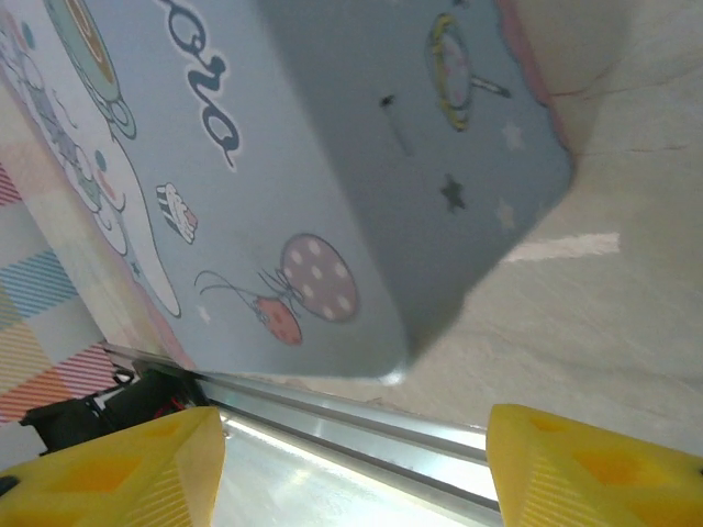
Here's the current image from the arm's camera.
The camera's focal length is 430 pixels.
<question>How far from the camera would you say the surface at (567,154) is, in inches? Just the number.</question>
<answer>4.0</answer>
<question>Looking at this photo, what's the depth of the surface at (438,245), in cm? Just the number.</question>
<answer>6.7</answer>
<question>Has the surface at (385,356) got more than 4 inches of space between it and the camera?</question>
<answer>no</answer>
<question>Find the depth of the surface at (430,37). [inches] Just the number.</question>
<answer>2.9</answer>
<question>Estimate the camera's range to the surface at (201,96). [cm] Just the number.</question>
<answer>6.6</answer>
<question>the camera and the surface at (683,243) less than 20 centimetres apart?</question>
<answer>yes</answer>
